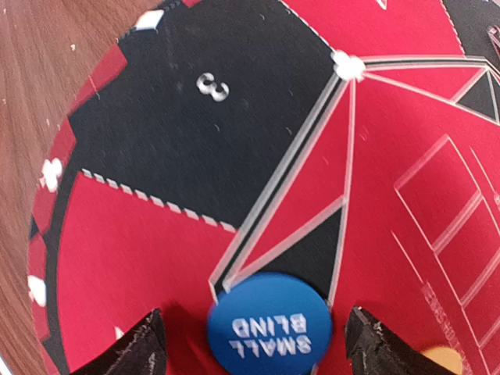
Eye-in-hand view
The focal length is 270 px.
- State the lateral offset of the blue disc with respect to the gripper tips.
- 0.5 centimeters to the right
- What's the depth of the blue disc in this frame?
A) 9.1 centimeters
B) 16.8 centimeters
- A
